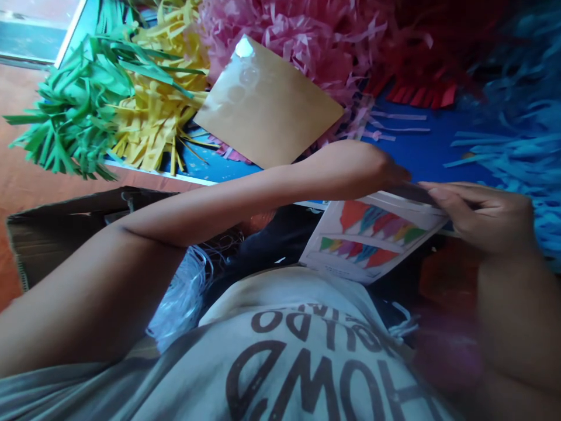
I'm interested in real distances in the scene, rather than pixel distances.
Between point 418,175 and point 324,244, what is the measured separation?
0.669 feet

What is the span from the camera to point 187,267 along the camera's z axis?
44.9cm

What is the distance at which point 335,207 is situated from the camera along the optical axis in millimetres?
249

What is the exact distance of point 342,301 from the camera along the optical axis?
0.960ft

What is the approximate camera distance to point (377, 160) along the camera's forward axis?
0.151 m

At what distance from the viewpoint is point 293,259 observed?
1.192ft

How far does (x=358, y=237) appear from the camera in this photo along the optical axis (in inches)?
10.19

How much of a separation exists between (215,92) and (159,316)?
0.566 m

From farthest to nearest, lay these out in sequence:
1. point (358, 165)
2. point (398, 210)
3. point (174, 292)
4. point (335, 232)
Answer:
point (174, 292)
point (335, 232)
point (398, 210)
point (358, 165)

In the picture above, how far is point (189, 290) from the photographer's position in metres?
0.446

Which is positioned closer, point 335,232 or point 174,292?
point 335,232

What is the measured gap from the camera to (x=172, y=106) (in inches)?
13.05

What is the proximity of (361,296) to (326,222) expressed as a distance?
202 mm

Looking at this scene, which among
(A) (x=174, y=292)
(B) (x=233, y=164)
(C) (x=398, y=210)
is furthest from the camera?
(A) (x=174, y=292)

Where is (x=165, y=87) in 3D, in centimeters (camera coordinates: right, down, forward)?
(-18.5, -26.6, 32.4)

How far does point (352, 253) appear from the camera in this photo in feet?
0.936

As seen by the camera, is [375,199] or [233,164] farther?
[233,164]

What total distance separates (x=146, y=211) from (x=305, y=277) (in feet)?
0.903

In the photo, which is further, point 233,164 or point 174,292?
point 174,292

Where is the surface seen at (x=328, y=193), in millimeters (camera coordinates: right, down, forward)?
(47, -22, 175)

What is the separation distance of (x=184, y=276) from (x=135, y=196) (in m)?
0.268

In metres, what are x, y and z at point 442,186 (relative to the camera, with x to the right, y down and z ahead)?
(0.175, -0.035, 0.180)

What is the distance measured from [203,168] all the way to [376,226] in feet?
0.994
